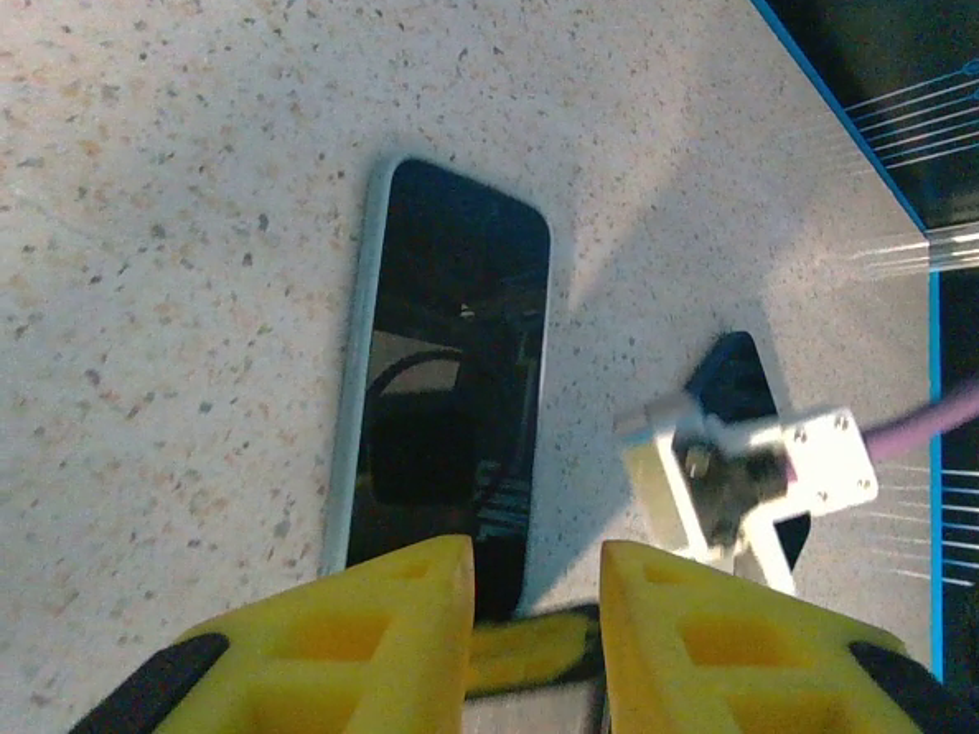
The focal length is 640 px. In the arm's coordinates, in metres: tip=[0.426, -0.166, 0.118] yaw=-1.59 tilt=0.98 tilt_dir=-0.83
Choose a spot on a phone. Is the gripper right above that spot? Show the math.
Phone: pixel (437, 419)
Going straight down, the gripper lands at: (238, 507)
Gap right in the image ≈ 0.061 m
Gap up in the image ≈ 0.023 m
Image right, in the arm's axes = (cos(yaw), sin(yaw)) = (cos(-1.59), sin(-1.59)) = (-0.019, -1.000)
Image up, in the arm's axes = (-sin(yaw), cos(yaw)) = (1.000, -0.019)
Move = gap right × image right + gap up × image up = 0.061 × (-0.019, -1.000) + 0.023 × (1.000, -0.019) = (0.022, -0.061) m
New position = tip + move = (0.426, -0.166) + (0.022, -0.061) = (0.448, -0.227) m
Length of the move = √(0.022² + (-0.061)²) = 0.065 m
Lined up (within 0.02 m)? 0.065 ≥ 0.02, so no
